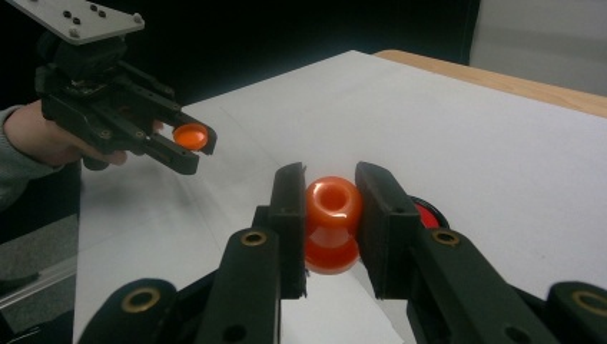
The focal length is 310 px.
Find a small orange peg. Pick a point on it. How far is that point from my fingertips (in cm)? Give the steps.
Where the fingertips would meet: at (327, 189), depth: about 11.2 cm
Small orange peg: at (191, 135), depth: about 25.5 cm
Forward = object depth - fingertip depth = 25.5 - 11.2 = 14.3 cm
Right of the fingertips: about -10.1 cm
Down from the fingertips: about -3.6 cm
Distance = sqrt(forward^2 + right^2 + down^2) = sqrt(14.3^2 + (-10.1)^2 + (-3.6)^2) = 17.9 cm
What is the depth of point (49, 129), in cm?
25.2
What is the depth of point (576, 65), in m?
1.27
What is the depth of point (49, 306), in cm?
108.1
